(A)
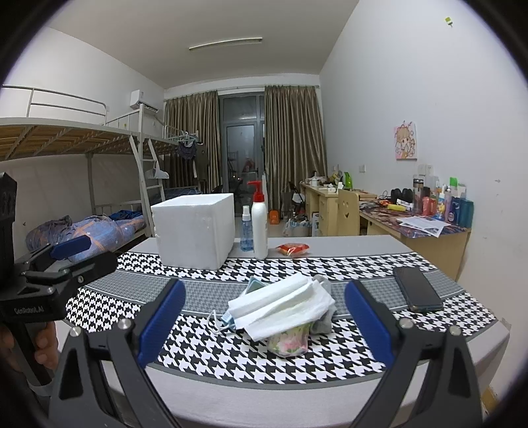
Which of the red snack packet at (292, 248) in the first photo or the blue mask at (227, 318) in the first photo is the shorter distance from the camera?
blue mask

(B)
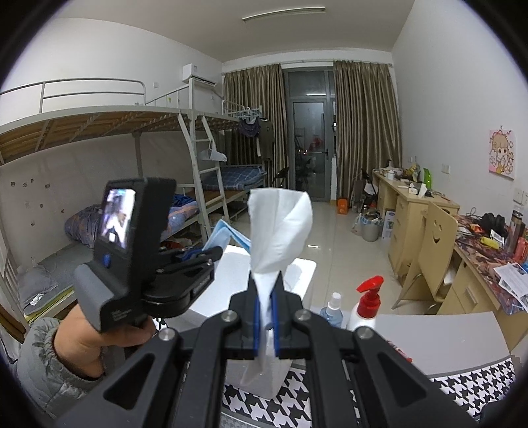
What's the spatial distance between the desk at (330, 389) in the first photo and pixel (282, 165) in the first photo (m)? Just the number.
3.88

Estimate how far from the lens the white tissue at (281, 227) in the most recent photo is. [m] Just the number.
0.12

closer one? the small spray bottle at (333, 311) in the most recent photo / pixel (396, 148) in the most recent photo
small spray bottle at (333, 311) in the most recent photo

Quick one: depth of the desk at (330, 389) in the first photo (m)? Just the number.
0.16

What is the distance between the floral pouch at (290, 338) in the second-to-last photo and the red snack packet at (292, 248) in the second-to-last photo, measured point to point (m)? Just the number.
0.32

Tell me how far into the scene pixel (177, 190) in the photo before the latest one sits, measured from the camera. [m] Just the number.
3.59

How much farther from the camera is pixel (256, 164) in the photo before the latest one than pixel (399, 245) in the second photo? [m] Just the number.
2.49

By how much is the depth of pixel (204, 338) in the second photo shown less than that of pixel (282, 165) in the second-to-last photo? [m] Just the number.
3.74

